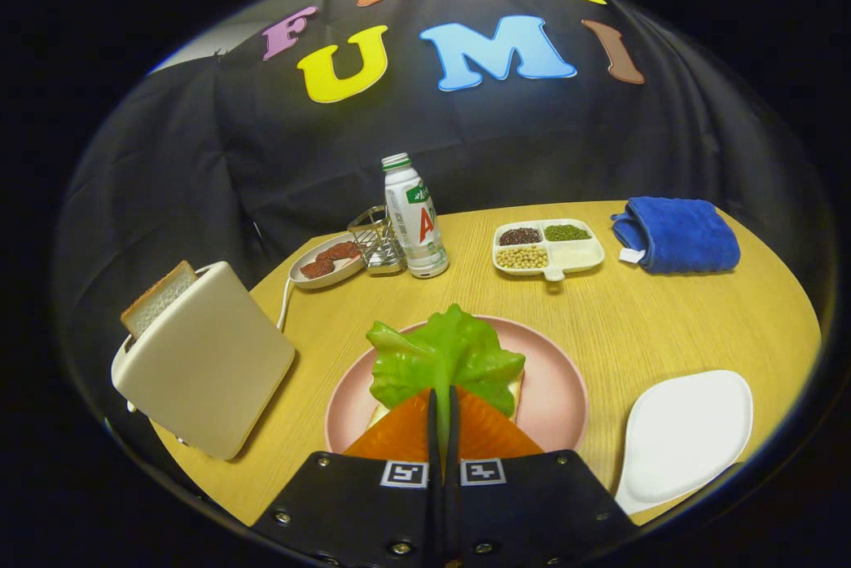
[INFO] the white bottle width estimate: 6.1 cm
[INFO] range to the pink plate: 18.5 cm
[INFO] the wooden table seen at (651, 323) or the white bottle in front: the wooden table
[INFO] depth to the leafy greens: 16.0 cm
